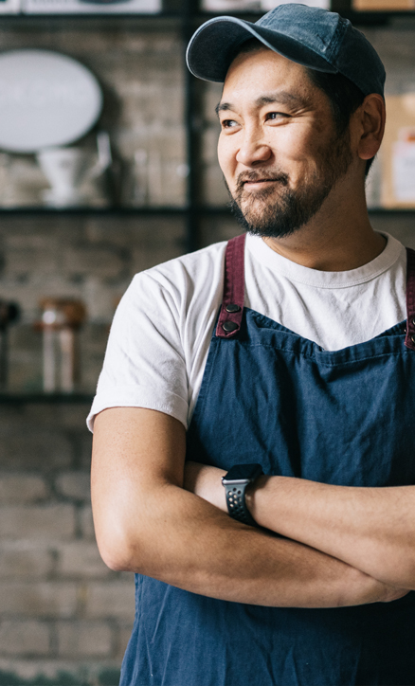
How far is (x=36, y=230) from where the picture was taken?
246 cm

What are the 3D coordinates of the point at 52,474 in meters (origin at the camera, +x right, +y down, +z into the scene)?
(-0.62, 0.52, 2.45)

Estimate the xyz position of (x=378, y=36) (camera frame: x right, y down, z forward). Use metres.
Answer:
(0.67, -1.21, 2.43)

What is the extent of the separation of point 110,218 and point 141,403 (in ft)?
5.29

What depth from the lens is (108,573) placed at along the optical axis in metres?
2.41

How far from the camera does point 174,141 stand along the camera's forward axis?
246 cm

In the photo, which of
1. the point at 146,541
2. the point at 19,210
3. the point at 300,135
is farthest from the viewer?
the point at 19,210

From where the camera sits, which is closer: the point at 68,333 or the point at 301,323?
the point at 301,323

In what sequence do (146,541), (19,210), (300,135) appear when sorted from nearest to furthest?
(146,541), (300,135), (19,210)

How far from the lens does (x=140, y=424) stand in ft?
3.18

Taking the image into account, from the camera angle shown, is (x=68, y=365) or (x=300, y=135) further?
(x=68, y=365)

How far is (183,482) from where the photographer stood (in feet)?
3.29

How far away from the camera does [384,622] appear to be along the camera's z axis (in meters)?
1.00

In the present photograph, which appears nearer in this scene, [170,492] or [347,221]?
[170,492]

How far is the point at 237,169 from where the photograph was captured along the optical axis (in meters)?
1.12

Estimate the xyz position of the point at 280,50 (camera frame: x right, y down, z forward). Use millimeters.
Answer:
(122, -485, 1021)

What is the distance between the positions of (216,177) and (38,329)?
920mm

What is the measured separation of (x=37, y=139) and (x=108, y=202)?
0.38 meters

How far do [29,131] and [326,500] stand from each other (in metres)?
1.99

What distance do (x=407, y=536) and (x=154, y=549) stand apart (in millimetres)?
366

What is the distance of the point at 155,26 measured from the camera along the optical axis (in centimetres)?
236

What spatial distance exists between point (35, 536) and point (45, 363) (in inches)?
27.3

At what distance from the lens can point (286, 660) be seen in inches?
38.2
